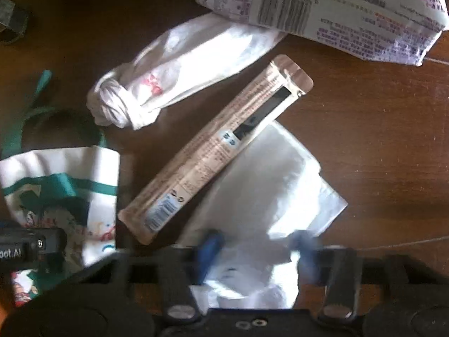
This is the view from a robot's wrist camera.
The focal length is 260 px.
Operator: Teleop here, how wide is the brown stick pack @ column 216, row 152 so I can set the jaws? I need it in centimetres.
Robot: Looks like 2.7 cm.
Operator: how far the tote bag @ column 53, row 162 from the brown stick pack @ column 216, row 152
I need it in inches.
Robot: It's about 4.6 in.
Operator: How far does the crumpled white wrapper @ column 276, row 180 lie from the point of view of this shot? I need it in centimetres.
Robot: The depth is 13.3 cm.
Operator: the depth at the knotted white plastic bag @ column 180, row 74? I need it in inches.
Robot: Estimated at 5.4 in.
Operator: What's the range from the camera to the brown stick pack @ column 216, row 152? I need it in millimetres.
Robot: Approximately 159 mm.
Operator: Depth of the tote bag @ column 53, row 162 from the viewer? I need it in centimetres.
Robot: Approximately 13.9 cm.
